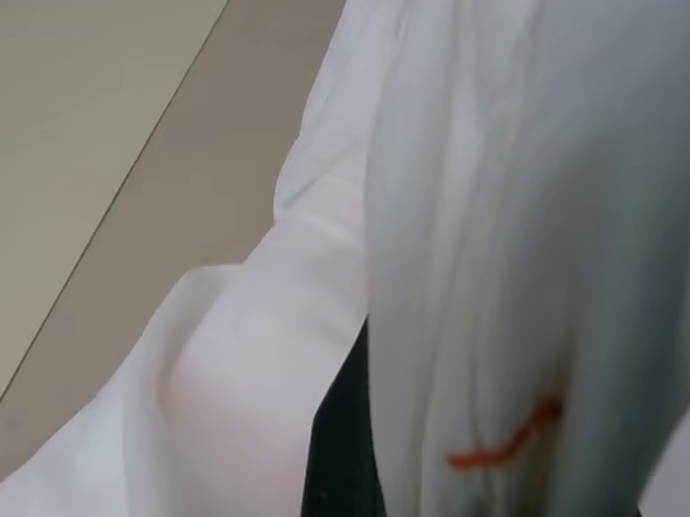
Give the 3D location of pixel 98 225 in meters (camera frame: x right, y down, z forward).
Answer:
(-0.129, -0.018, 0.308)

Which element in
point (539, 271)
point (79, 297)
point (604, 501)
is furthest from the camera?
point (79, 297)

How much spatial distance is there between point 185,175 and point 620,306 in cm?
26.6

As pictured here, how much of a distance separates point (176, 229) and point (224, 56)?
5.66 inches

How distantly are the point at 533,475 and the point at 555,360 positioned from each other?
1.5 centimetres

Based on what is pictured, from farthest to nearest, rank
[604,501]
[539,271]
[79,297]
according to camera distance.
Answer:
[79,297]
[539,271]
[604,501]

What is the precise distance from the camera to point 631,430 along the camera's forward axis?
0.064m

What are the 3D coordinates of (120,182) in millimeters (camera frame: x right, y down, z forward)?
(-124, -42, 325)

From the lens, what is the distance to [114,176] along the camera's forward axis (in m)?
0.329

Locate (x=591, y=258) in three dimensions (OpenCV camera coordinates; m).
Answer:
(0.039, 0.000, 0.089)

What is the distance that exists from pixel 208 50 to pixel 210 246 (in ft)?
0.574

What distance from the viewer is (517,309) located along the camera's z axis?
0.077 m

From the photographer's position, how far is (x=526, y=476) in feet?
0.207

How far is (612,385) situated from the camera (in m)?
0.066

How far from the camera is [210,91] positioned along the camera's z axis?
353mm

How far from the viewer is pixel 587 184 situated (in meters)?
0.110

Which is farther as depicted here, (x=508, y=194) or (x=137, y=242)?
(x=137, y=242)

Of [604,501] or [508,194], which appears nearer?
[604,501]

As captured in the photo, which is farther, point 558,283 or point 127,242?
point 127,242

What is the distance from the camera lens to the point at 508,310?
0.252 feet

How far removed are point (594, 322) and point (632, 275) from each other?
0.077 feet

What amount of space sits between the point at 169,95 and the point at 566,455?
35.1 centimetres

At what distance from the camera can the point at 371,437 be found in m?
0.067
